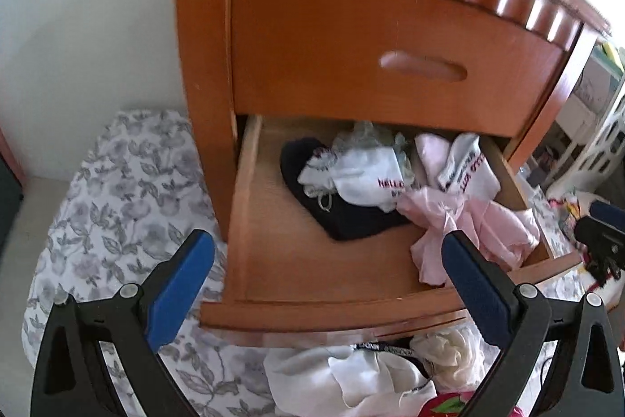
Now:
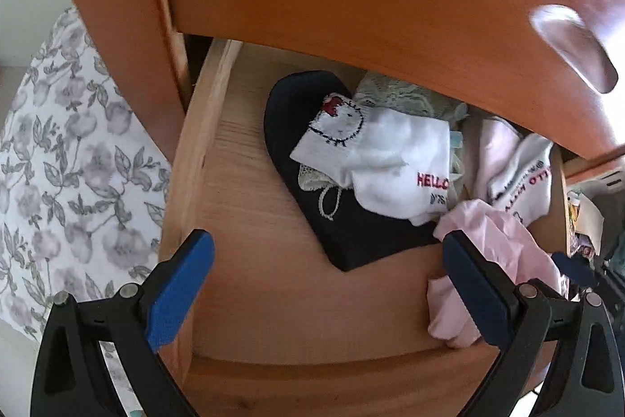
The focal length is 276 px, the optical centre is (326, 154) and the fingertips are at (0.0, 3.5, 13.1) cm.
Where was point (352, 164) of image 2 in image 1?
[333, 176]
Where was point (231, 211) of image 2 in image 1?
[265, 217]
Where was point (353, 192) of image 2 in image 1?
[338, 193]
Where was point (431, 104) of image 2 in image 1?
[379, 141]
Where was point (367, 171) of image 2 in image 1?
[342, 177]
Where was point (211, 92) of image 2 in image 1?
[251, 149]
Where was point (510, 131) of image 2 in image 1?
[439, 140]
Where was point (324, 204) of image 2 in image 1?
[322, 202]
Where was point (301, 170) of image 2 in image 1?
[305, 187]
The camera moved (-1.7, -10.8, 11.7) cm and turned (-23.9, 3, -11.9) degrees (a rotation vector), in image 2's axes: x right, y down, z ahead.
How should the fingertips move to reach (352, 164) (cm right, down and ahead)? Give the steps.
In image 1: (333, 176)
Lens distortion: small
Without the rotation = (333, 176) rotated by (23.9, -3, 11.9) degrees = (326, 57)
Disparity in y = 57 − 164 = -107 px
Pixels from centre = 57 − 154 = -97 px
Depth = (focal length × move down − pixels from centre × move ahead) / disparity = (276 × (-10.8) − (-97) × 11.7) / (-107) = (-2980.8 − (-1134.9)) / (-107) = -1845.9 / (-107) = 17.3 cm
Right of the camera = (x − centre x) × depth / focal length = (352 − 326) × 17.3 / 276 = 1.6 cm
Down from the camera = (y − centre y) × depth / focal length = (164 − 154) × 17.3 / 276 = 0.6 cm
From the fingertips = (right, down, depth) − fingertips = (1.6, 0.6, 17.3) − (0.0, 3.5, 13.1) = (1.6, -2.9, 4.2) cm
Between the fingers? no
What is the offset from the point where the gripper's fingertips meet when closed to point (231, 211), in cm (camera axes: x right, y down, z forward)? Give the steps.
In image 1: (265, 217)
Lens distortion: small
Without the rotation = (265, 217) rotated by (23.9, -3, 11.9) degrees = (250, 85)
Disparity in y = 85 − 211 = -126 px
Pixels from centre = 85 − 154 = -69 px
Depth = (focal length × move down − pixels from centre × move ahead) / disparity = (276 × (-10.8) − (-69) × 11.7) / (-126) = (-2980.8 − (-807.3)) / (-126) = -2173.5 / (-126) = 17.2 cm
Right of the camera ≈ -6.3 cm
Down from the camera ≈ 3.8 cm
From the fingertips = (right, down, depth) − fingertips = (-6.3, 3.8, 17.2) − (0.0, 3.5, 13.1) = (-6.3, 0.3, 4.1) cm
Between the fingers? no
